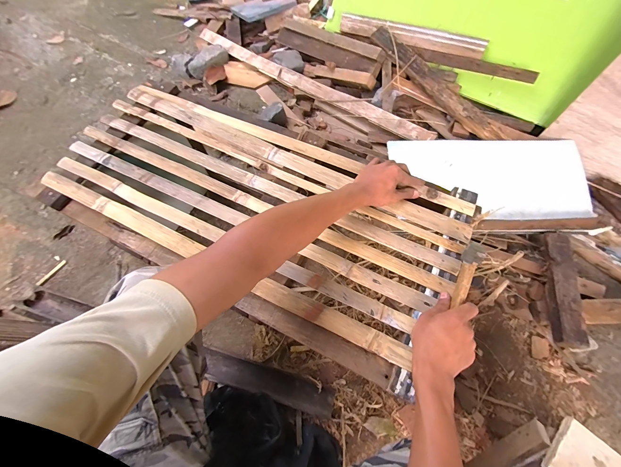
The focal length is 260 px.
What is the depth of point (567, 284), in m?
0.700
